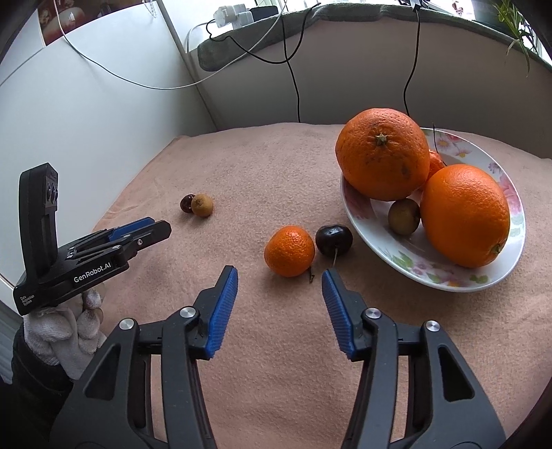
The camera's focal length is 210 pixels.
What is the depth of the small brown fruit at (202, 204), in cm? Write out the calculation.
Real span ≈ 2.5 cm
Endpoints: (202, 194), (202, 217)
Span in pixels = 217 − 194 = 23 px
Depth = focal length × real span ÷ span in pixels = 210 × 2.5 ÷ 23 = 22.8 cm
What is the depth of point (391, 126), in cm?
11.7
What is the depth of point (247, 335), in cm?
13.4
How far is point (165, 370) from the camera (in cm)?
4.4
